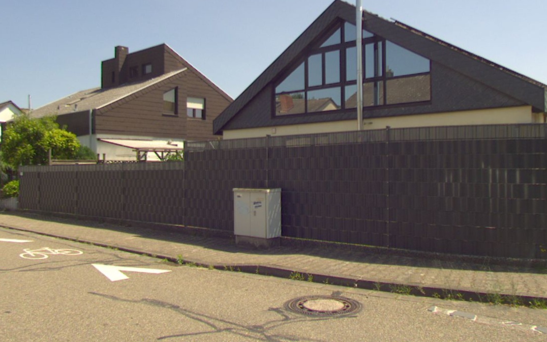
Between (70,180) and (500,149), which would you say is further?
(70,180)

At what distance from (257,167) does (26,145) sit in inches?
455

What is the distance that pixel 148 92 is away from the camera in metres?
25.2

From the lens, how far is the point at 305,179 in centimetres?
891

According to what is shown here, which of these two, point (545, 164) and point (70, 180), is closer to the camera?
point (545, 164)

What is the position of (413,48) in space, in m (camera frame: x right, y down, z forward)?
(4.14, -3.51, 14.93)

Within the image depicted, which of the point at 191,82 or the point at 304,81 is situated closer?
the point at 304,81

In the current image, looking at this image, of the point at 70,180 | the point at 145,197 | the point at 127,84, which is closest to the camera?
the point at 145,197

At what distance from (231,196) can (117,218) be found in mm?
4266

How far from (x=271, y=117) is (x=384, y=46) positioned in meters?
5.03

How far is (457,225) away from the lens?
727 cm

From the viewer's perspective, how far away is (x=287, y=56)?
17.8m

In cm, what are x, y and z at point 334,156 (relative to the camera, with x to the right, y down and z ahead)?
(102, -24, 850)

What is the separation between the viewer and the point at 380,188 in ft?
26.1

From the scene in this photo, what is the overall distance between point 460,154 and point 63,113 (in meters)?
22.4

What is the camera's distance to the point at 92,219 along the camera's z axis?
509 inches

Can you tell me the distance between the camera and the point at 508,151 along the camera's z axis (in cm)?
700

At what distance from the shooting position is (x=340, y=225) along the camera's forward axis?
27.6ft

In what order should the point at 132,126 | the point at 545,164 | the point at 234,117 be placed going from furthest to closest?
the point at 132,126, the point at 234,117, the point at 545,164

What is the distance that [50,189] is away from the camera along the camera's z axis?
15.8 m

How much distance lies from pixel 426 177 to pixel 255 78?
12184 mm

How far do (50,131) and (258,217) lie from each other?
40.8ft

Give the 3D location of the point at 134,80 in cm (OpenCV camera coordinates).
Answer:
(-790, -502, 2860)
